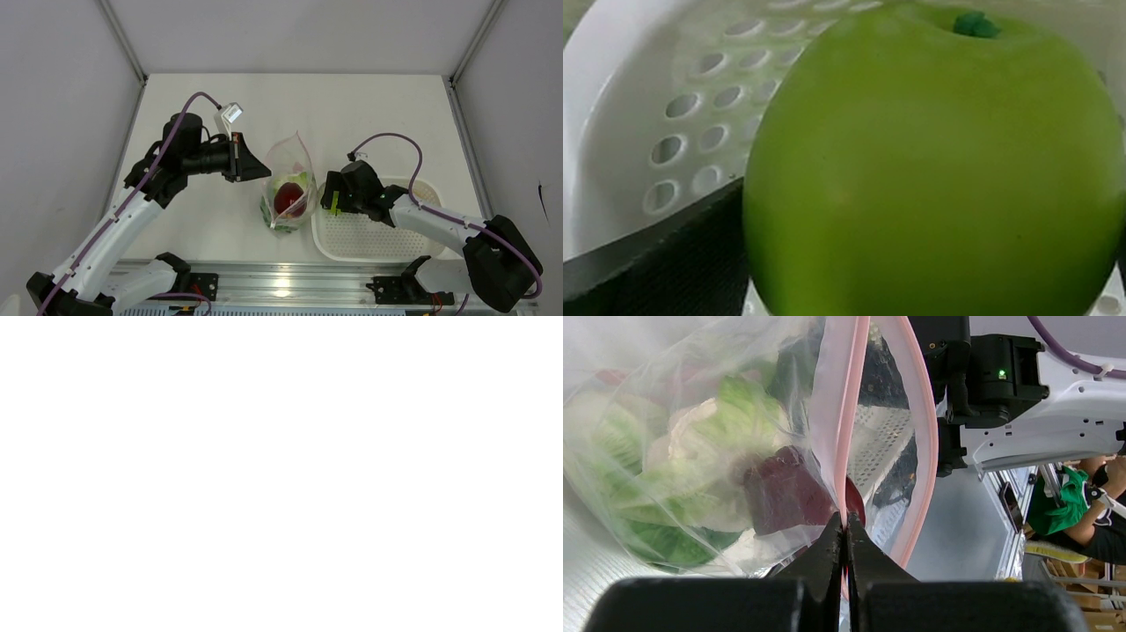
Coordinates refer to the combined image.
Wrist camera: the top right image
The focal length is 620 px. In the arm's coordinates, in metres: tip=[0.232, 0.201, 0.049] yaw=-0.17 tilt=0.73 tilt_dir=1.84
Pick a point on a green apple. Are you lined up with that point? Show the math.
Green apple: pixel (936, 202)
Where the gripper would land, going straight down: (930, 212)
Offset right in the image ≈ 0.018 m
Offset up in the image ≈ 0.018 m
Image right, in the arm's axes = (cos(yaw), sin(yaw)) = (cos(-0.17), sin(-0.17)) = (0.986, -0.169)
Image up, in the arm's axes = (-sin(yaw), cos(yaw)) = (0.169, 0.986)
Move = offset right × image right + offset up × image up = 0.018 × (0.986, -0.169) + 0.018 × (0.169, 0.986) = (0.021, 0.015) m
Target = tip + move = (0.232, 0.201) + (0.021, 0.015) = (0.253, 0.216) m
Distance to move = √(0.021² + 0.015²) = 0.026 m
Lined up (within 0.02 m)? 0.026 ≥ 0.02, so no
